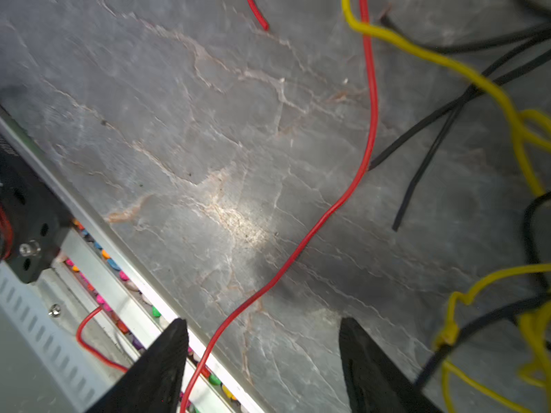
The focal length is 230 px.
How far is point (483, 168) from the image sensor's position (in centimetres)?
11.3

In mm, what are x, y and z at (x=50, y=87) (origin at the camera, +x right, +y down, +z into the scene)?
(-175, -87, 168)

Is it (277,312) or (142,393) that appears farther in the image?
(277,312)

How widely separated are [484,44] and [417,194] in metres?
0.069

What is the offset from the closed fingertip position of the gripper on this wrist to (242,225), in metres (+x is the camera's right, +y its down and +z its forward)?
(-0.014, -0.036, 0.047)

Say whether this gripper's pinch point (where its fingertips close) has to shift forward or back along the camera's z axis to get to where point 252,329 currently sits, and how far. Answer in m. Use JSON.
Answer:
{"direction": "forward", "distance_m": 0.051}

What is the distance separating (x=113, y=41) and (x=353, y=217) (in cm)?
19.3

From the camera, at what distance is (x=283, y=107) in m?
0.130

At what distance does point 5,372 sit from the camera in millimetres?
203

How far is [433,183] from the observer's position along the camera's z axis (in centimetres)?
11.8

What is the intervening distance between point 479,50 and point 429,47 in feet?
0.066

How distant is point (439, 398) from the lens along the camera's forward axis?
0.127m

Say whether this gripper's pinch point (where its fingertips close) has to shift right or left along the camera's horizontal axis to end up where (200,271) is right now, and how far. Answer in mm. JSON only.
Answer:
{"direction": "left", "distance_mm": 44}

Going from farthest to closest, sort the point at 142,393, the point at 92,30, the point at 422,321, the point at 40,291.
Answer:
the point at 40,291, the point at 92,30, the point at 422,321, the point at 142,393

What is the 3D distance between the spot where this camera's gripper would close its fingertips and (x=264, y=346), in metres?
0.061

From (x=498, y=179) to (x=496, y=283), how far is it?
0.151 ft

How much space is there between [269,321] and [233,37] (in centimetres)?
16.1

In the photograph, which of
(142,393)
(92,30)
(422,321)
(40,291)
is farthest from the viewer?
(40,291)

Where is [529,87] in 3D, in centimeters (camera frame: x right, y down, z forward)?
(11.2, -4.9, 10.7)

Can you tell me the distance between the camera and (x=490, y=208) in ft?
0.375

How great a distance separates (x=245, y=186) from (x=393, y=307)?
0.102m

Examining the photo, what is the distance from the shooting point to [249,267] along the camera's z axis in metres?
0.144

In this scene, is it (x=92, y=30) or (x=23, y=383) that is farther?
(x=23, y=383)

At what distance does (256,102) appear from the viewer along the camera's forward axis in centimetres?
13.4

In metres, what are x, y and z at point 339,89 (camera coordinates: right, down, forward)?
(0.033, -0.058, 0.123)

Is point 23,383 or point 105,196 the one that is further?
point 23,383

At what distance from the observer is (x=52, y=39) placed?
16.4 centimetres
